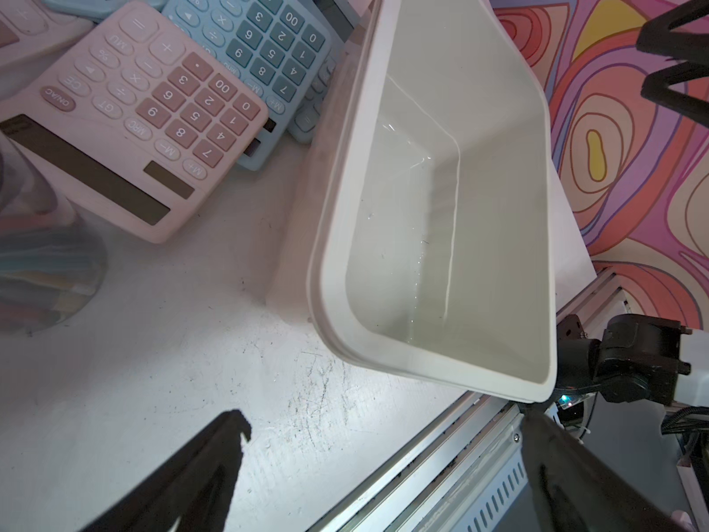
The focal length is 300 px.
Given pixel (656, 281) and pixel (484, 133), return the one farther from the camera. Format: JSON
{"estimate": "pixel (656, 281)"}
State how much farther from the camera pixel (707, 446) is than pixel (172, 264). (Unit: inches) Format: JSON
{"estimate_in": 10.1}
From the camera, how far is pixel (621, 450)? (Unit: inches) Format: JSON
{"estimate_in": 17.8}
